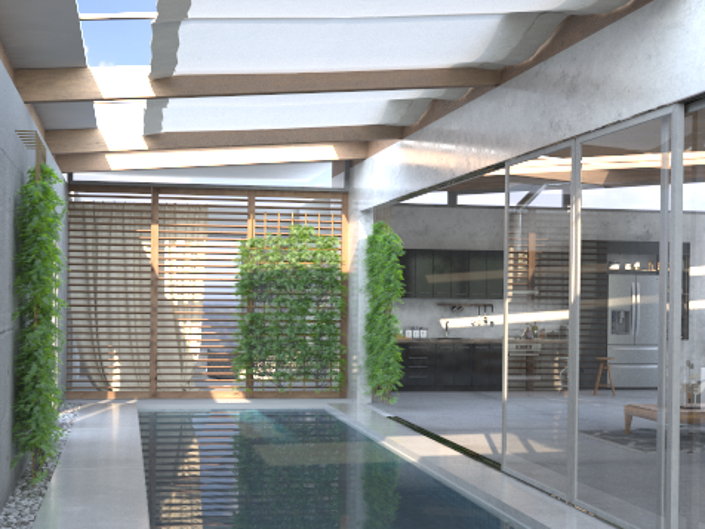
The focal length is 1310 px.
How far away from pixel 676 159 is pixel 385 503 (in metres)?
3.69

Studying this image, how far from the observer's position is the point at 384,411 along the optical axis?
1751 centimetres

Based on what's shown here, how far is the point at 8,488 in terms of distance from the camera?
9600mm

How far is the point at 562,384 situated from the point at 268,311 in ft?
32.0

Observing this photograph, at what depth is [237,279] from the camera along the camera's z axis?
19.4 m

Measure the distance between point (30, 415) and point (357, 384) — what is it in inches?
363

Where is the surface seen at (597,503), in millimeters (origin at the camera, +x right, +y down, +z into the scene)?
(1725, 1679, 9141)

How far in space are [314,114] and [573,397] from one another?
19.4 ft

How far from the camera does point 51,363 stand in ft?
32.1

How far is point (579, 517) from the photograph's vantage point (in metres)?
9.11

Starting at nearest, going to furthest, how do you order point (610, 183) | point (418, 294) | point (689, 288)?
1. point (689, 288)
2. point (610, 183)
3. point (418, 294)

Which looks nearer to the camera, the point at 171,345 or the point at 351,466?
the point at 351,466

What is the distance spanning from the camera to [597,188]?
9285 mm

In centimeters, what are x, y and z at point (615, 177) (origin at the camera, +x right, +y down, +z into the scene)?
(180, -59, 894)

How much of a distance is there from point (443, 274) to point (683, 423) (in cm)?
1339

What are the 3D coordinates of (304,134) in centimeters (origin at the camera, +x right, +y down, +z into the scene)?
(-57, -155, 1577)

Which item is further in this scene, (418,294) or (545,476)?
(418,294)

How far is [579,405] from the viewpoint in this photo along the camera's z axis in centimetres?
955

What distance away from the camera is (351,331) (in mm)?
19287

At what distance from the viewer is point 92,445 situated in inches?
515

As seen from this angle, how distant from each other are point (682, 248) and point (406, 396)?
40.5 ft

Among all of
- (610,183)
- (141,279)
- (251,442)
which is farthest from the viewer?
(141,279)

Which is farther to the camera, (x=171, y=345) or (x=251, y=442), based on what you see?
(x=171, y=345)
